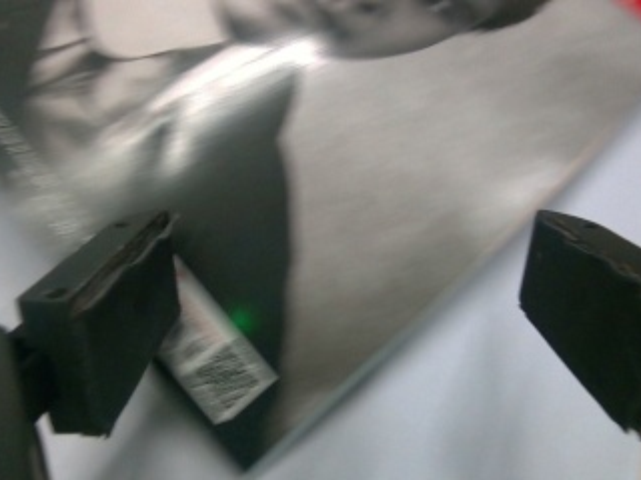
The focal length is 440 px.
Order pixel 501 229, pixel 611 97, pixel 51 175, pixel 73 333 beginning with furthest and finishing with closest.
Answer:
1. pixel 611 97
2. pixel 501 229
3. pixel 51 175
4. pixel 73 333

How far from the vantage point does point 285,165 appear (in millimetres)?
120

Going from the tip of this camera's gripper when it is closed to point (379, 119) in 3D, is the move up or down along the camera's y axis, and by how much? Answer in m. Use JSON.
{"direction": "up", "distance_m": 0.039}

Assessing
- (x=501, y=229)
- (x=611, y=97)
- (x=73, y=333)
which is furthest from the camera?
(x=611, y=97)

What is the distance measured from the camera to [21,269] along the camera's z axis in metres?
0.11

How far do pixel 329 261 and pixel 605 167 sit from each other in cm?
14.0

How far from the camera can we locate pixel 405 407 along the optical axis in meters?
0.12

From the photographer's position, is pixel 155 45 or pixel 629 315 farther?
pixel 155 45

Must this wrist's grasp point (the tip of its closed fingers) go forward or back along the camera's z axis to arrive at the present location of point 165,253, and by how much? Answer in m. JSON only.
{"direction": "back", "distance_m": 0.022}

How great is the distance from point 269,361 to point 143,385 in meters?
0.03

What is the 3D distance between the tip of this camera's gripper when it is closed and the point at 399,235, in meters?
0.01

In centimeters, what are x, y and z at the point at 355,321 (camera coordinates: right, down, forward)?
(0.9, 2.0, 10.8)

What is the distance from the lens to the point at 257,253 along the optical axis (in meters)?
0.11

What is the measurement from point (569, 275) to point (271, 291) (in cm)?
6.4

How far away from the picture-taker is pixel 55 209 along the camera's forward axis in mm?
102

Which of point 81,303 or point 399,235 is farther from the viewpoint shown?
point 399,235

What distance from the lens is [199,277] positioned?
10.3 centimetres

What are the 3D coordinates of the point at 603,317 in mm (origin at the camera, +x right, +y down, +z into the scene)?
(49, 13, 75)

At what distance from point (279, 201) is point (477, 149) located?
0.07 meters

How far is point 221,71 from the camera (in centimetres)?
12.5

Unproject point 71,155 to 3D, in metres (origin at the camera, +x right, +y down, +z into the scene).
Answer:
(-0.062, -0.021, 0.107)

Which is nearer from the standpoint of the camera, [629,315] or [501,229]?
[629,315]

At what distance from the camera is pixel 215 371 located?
100 mm

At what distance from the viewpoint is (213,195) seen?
0.363ft

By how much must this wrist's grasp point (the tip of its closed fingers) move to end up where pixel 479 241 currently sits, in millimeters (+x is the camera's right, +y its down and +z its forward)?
(37, -2, 18)

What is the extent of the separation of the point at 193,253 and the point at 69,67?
6.2 centimetres

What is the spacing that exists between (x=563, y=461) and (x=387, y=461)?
0.175 ft
